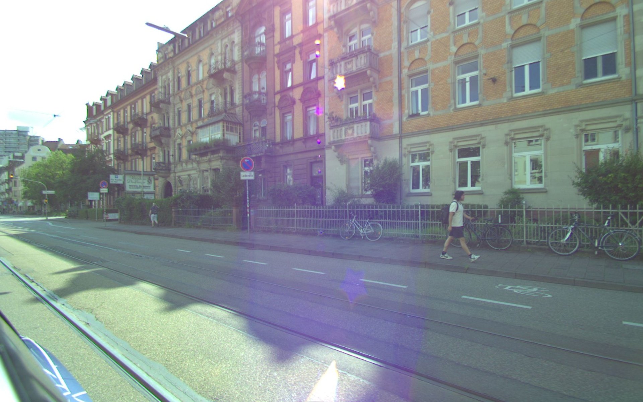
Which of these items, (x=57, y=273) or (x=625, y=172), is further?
(x=625, y=172)

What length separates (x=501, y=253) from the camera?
9325 mm

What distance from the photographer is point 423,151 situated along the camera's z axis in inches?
692

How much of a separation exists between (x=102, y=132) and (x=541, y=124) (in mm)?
58386

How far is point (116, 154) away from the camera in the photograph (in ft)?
147

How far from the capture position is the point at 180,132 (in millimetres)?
35337

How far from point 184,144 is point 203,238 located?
2141 centimetres

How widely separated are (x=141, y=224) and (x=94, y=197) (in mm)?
13195

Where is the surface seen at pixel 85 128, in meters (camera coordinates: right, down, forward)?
(-39.81, -12.01, 57.61)

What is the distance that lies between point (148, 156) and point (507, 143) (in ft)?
128

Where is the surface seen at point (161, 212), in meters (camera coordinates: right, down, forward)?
(-11.18, 0.91, 24.18)

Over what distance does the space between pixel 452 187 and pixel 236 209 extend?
37.1ft

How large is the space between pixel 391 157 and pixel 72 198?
4101cm

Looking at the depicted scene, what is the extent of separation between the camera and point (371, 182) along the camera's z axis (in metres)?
17.9

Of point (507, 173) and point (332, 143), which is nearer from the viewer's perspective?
point (507, 173)

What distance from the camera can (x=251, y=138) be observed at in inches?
1072

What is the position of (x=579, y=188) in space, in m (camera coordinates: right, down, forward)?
(8.46, -0.35, 10.74)

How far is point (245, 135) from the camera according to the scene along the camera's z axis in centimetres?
2758

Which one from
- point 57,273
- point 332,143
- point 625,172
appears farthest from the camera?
point 332,143

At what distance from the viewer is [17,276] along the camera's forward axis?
7524 millimetres

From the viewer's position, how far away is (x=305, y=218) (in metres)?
15.4

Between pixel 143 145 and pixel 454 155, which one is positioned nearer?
pixel 454 155

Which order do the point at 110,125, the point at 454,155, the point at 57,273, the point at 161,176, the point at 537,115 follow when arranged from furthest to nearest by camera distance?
the point at 110,125
the point at 161,176
the point at 454,155
the point at 537,115
the point at 57,273
